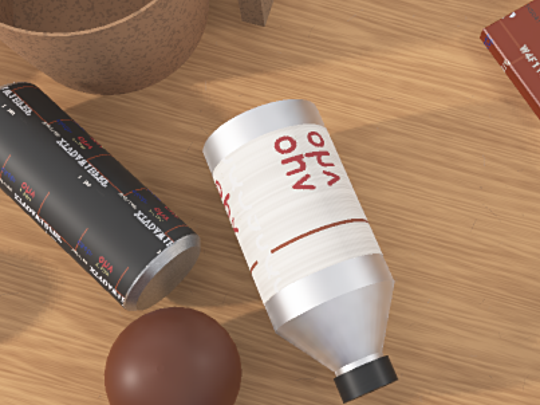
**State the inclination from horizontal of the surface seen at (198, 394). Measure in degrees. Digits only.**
38

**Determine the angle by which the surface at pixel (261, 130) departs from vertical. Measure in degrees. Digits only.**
87

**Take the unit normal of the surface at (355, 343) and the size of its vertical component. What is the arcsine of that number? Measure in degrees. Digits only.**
56

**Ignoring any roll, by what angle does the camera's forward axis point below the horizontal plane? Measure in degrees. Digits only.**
73

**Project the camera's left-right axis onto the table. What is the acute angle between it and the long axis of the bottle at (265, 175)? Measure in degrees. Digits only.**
68

